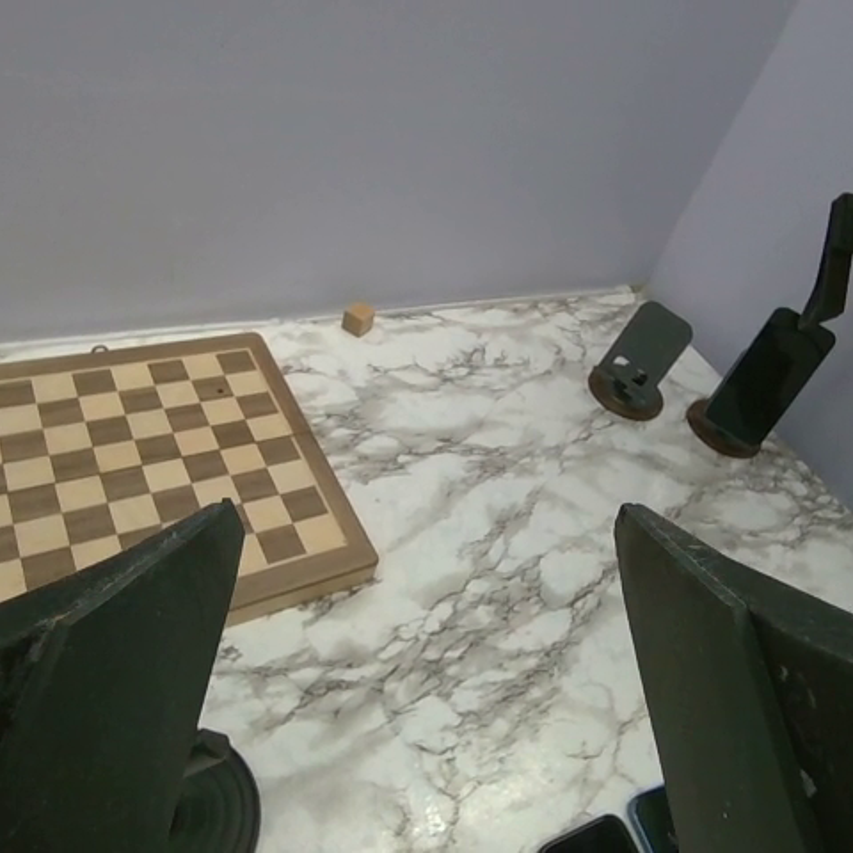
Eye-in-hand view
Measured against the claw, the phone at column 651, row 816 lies right.
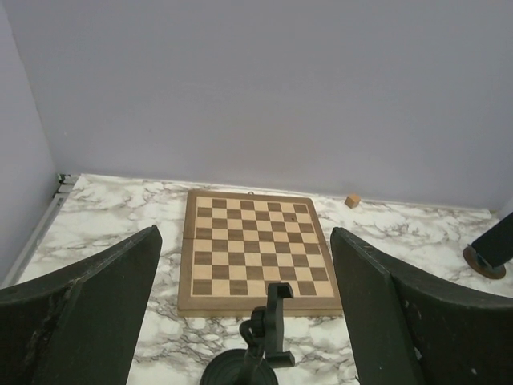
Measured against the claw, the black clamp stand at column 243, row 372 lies left.
